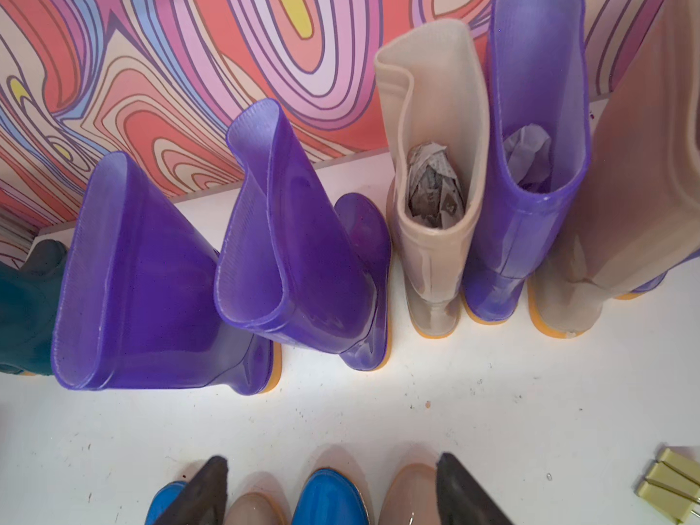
Q: In the image, going from the paper at (434, 194) to the beige rubber boot at (428, 67), is the direction up or down?
A: up
Q: Which way — left or right — should the gripper slide to line up with the beige rubber boot at (428, 67)?
A: right
Q: Tell me if the fingertips are on the left or right side of the purple rain boot at (305, 256) as seen in the image.
A: right
Q: Would going 0.1 metres forward leave the gripper's fingertips short of the paper at (434, 194)? Write 1 for yes and 0 for no.
A: 1
Q: Pretend the robot grabs the purple rain boot at (305, 256) and brings it to the paper at (434, 194). Does the gripper carry it left or right in the frame?
A: right
